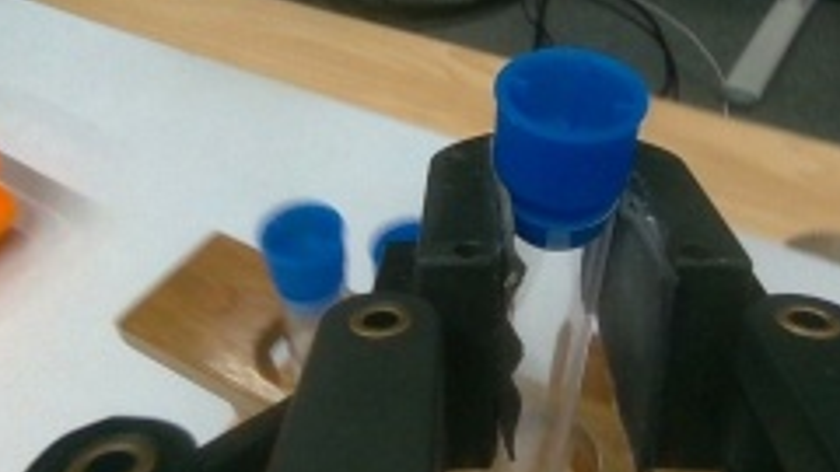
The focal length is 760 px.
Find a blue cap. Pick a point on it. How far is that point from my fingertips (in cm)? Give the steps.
Where the fingertips would meet: pixel (534, 207), depth ~ 11.2 cm
Blue cap: pixel (572, 96), depth ~ 7.1 cm
Ahead = object depth - fingertip depth = 7.1 - 11.2 = -4.1 cm
Right of the fingertips ~ 0.0 cm
Down from the fingertips ~ -1.3 cm
Distance = sqrt(ahead**2 + right**2 + down**2) = sqrt((-4.1)**2 + 0.0**2 + (-1.3)**2) = 4.3 cm
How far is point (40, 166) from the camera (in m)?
0.366
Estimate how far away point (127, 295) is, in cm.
30.1
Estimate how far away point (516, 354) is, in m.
0.086
